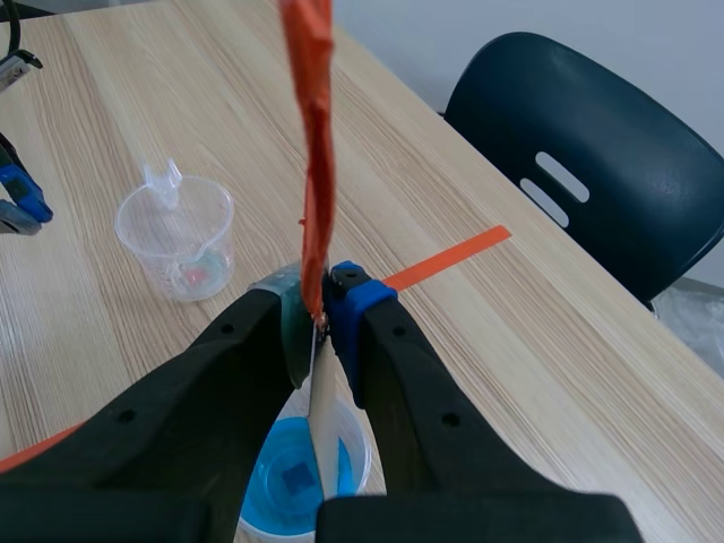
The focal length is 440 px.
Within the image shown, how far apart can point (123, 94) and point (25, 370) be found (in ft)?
1.270

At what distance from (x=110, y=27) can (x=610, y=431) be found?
33.33 inches

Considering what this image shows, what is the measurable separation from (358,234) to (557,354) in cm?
23.6

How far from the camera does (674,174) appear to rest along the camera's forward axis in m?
0.529

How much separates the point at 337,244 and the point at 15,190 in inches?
11.30

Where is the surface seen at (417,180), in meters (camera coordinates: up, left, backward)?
(0.109, -0.060, -0.546)

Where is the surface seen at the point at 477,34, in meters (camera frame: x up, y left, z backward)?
(0.514, -0.238, -0.961)

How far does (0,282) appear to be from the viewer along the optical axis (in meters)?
0.408

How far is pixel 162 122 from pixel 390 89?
31.8 cm

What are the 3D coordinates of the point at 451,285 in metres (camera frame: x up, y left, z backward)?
(-0.017, -0.086, -0.460)

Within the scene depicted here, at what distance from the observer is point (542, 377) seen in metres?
0.411

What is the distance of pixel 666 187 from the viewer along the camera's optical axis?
0.534 m

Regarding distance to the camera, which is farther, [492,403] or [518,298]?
[518,298]

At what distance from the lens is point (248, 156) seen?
0.539m

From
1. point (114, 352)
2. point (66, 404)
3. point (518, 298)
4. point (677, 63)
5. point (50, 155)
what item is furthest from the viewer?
point (677, 63)

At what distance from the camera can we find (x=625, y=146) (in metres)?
0.567

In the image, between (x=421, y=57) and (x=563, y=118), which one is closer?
(x=563, y=118)

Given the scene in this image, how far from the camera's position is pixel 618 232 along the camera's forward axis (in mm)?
594

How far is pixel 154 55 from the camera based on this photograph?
2.096 ft

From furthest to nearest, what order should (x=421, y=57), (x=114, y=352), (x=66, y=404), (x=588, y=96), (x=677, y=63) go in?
(x=421, y=57) → (x=677, y=63) → (x=588, y=96) → (x=114, y=352) → (x=66, y=404)

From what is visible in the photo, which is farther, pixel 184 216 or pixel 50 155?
pixel 50 155

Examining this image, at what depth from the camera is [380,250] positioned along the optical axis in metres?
0.477

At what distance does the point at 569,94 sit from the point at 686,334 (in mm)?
1049
